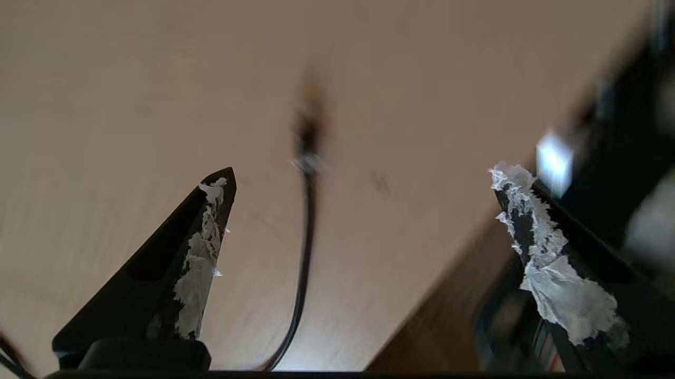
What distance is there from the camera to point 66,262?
328 millimetres

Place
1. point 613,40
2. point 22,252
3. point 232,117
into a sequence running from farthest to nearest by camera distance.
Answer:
1. point 22,252
2. point 232,117
3. point 613,40

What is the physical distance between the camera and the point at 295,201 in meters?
0.251

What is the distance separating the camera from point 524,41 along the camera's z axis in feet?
0.629

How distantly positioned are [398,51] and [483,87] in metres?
0.055

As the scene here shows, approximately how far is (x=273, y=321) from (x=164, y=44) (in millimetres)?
231

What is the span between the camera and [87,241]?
12.38 inches

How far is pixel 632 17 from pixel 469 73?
0.083 metres

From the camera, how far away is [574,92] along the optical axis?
19.2cm

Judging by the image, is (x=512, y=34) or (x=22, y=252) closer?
(x=512, y=34)

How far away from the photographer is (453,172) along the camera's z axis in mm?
218

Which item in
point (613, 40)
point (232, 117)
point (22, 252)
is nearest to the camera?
point (613, 40)

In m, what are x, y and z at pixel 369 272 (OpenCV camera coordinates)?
(0.024, 0.058, 0.250)

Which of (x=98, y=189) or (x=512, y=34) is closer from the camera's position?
(x=512, y=34)

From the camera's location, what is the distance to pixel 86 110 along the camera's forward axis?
0.914 feet

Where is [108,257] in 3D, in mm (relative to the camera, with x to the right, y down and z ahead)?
(-211, 59, 312)

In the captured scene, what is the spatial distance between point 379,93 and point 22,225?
14.38 inches

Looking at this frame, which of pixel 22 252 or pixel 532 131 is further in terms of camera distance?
pixel 22 252

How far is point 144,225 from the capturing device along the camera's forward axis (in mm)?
292

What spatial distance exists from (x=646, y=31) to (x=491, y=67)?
2.98 inches

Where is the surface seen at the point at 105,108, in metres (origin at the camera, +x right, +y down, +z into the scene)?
(-0.187, -0.069, 0.273)

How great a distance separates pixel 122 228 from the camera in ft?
0.982

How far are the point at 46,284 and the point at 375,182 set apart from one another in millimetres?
352
